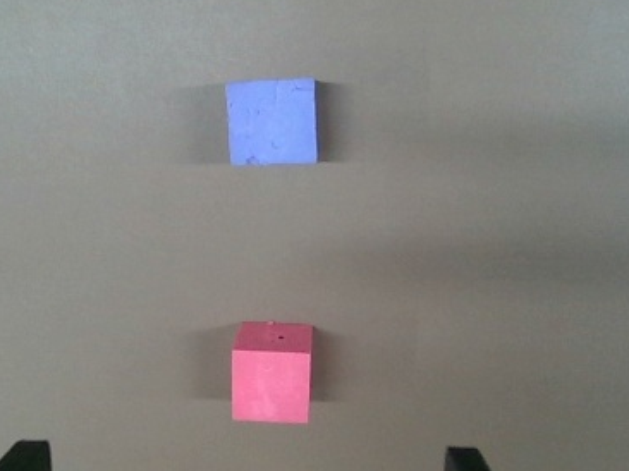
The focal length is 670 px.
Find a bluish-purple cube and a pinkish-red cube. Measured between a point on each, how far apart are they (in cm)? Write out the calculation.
Bluish-purple cube: pixel (272, 112), depth ≈ 46.5 cm
Pinkish-red cube: pixel (272, 353), depth ≈ 50.9 cm
Difference across the image ≈ 17.6 cm
Depth difference = 50.9 − 46.5 = 4.4 cm
Total distance = √(difference across the image² + depth difference²) = √(17.6² + 4.4²) = 18.1 cm
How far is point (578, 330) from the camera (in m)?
0.552
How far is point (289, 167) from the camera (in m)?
0.533
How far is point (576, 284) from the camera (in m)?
0.544
